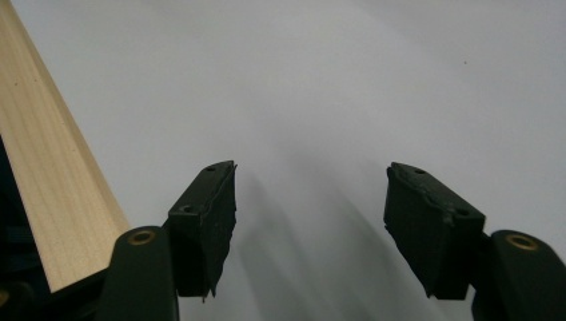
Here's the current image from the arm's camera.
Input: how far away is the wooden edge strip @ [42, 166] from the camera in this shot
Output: 15.3 centimeters
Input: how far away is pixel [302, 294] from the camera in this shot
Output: 10.6 centimeters
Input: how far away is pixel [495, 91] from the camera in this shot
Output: 15.8 centimeters
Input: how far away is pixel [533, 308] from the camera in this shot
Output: 4.8 centimeters
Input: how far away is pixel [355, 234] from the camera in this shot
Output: 11.7 centimeters
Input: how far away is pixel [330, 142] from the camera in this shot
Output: 14.1 centimeters
